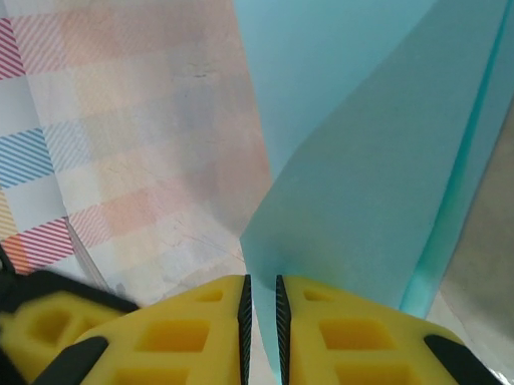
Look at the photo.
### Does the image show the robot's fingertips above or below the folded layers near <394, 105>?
below

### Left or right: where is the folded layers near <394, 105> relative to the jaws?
right

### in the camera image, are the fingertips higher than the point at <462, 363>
yes

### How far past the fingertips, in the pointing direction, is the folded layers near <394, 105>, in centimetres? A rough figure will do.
1 cm

